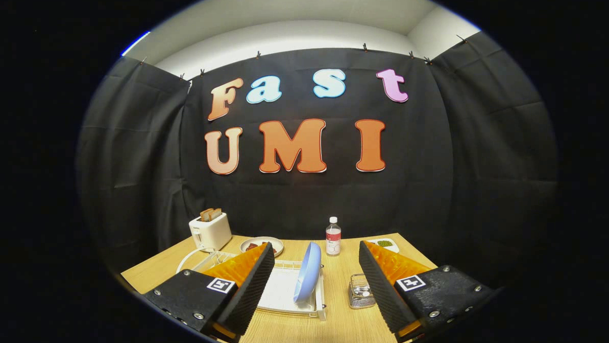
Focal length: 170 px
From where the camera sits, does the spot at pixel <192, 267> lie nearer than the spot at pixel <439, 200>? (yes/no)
Yes
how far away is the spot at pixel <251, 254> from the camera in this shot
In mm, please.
Roughly 117 mm
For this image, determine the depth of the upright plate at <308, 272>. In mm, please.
Roughly 256 mm
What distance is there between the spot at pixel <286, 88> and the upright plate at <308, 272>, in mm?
Roughly 925 mm
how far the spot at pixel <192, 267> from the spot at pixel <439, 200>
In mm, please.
Roughly 1245 mm
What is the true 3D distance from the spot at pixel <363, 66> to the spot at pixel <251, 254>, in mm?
Roughly 1072 mm
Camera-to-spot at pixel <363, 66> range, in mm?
Roughly 742 mm
